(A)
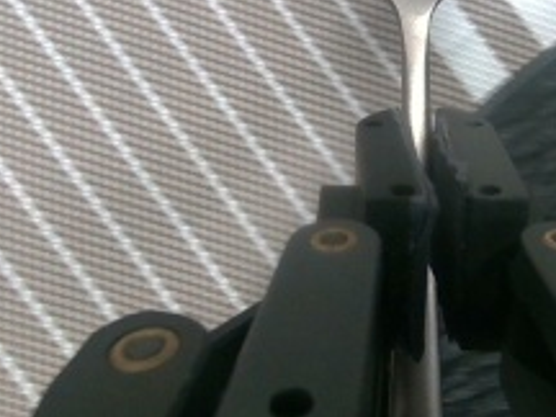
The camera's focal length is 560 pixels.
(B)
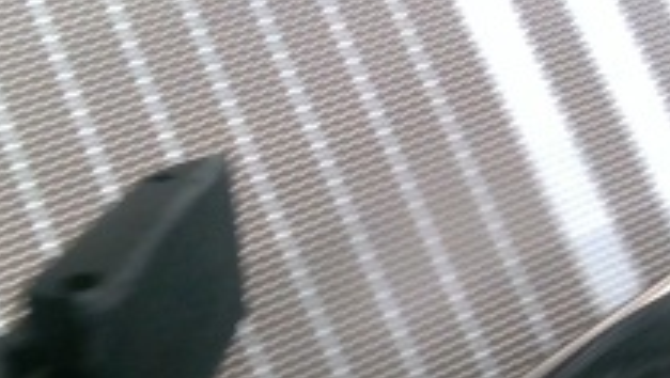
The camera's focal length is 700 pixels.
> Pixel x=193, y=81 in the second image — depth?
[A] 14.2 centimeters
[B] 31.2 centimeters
A
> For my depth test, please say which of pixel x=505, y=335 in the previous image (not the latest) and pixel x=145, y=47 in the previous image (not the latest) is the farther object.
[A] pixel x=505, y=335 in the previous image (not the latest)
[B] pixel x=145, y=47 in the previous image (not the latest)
B
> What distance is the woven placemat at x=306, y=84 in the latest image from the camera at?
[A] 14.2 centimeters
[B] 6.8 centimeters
A
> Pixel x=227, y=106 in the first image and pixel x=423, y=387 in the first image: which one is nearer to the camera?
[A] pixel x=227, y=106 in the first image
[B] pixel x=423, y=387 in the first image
B
